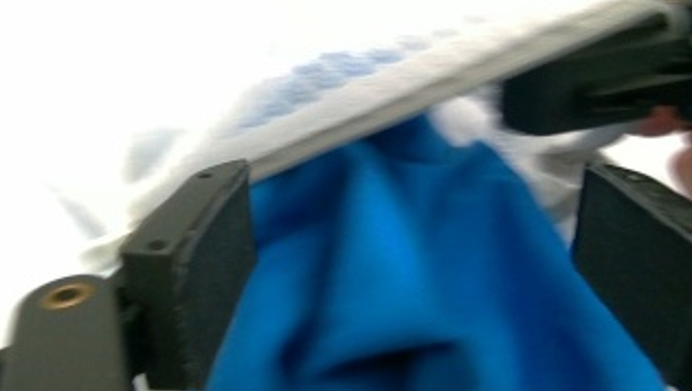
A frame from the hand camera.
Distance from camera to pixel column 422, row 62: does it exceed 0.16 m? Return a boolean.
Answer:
false
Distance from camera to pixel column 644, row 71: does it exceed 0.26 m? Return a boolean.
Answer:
false
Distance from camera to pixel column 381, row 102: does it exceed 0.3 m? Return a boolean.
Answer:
false
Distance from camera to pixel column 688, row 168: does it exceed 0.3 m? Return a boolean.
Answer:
false
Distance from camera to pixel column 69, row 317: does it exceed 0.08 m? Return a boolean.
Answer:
false
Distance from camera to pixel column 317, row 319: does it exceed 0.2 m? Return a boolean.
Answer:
false
